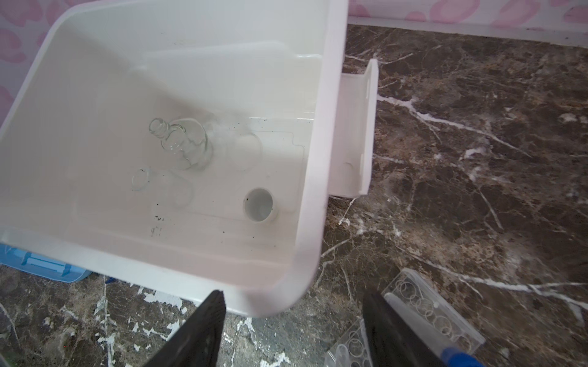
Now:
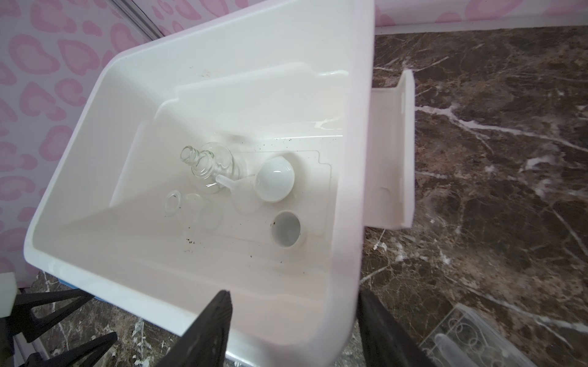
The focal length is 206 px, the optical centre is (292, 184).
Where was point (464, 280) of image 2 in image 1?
[410, 249]
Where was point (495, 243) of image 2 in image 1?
[436, 218]
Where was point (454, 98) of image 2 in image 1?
[414, 92]
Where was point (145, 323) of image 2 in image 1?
[109, 301]
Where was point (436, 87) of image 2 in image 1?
[400, 80]
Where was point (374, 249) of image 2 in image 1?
[339, 224]
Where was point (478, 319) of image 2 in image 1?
[419, 279]
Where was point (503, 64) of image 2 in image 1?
[455, 65]
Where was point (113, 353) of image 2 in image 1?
[72, 333]
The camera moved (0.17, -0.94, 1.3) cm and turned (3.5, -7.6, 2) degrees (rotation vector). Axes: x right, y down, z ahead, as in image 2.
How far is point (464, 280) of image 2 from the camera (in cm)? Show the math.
In image 1: (410, 249)
Lens distortion: small
With the camera's turn undone = (410, 249) rotated by (-3.5, 7.6, -2) degrees = (456, 265)
Parallax in y = 265 - 280 = -15 px
Pixels from centre = 265 - 184 = 81 px
Depth = (focal length * move down - pixels from centre * move ahead) / parallax = (206 * (-0.94) - 81 * 1.3) / (-15) = (-193.64 - 105.3) / (-15) = -298.94 / (-15) = 19.9 cm
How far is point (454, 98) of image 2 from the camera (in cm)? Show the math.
In image 1: (414, 92)
Lens distortion: small
With the camera's turn undone = (414, 92) rotated by (-3.5, 7.6, -2) degrees = (447, 94)
Parallax in x = 447 - 454 = -7 px, too small to triangulate
Depth by eye ~ 26.0 cm
